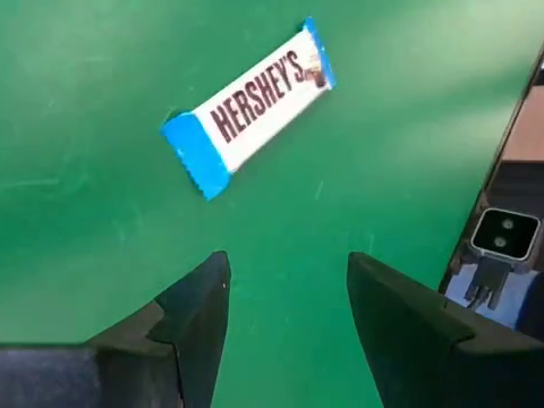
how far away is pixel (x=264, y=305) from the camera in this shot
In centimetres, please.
17.7 centimetres, roughly.
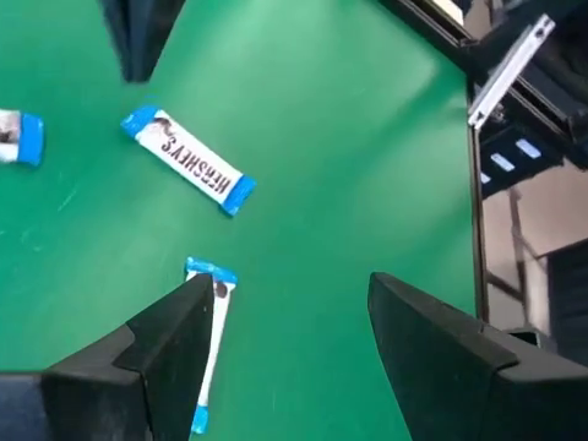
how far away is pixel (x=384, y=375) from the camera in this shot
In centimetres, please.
28.8 centimetres, roughly.
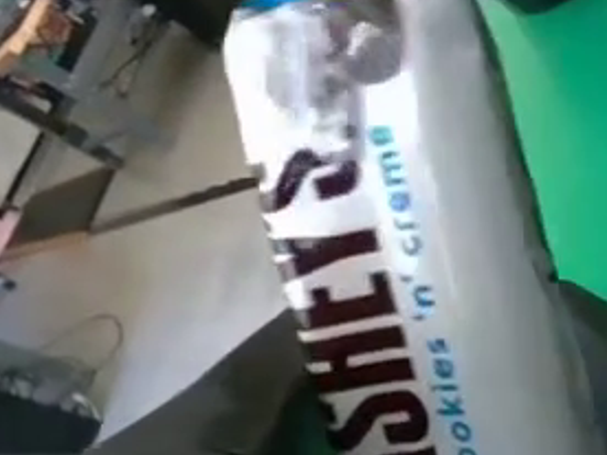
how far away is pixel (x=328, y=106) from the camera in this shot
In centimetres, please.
7.1 centimetres, roughly.
